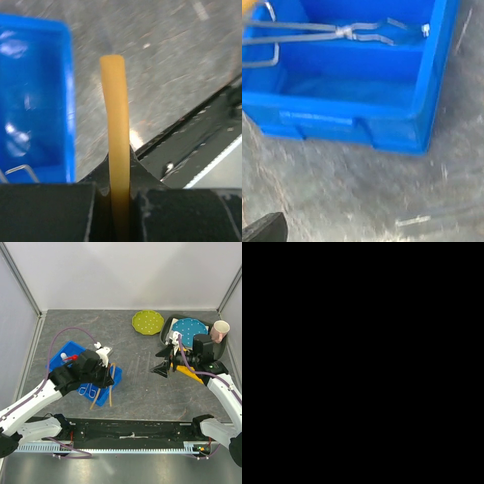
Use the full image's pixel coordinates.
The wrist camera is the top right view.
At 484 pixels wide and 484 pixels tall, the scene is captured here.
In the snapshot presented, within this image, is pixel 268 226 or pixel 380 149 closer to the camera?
pixel 268 226

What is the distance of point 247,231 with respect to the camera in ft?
0.411

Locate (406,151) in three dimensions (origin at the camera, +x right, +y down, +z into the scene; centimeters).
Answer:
(4.4, 3.1, 40.7)

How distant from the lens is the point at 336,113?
14.19 inches

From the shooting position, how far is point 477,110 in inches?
16.54

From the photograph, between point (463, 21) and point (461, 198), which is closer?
point (461, 198)

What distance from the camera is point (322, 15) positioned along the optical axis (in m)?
0.519

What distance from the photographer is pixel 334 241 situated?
384 mm

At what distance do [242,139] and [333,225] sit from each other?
15.7cm

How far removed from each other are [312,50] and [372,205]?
0.176 meters

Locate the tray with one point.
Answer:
(371,85)

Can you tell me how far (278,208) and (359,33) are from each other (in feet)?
0.696

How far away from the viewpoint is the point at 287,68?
486mm

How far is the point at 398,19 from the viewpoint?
0.489 meters

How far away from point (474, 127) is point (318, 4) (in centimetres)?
23.9

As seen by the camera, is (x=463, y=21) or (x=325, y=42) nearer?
(x=325, y=42)

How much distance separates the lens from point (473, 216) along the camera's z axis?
0.363 m

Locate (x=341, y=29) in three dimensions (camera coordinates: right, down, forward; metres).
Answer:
(-0.022, -0.096, 0.450)
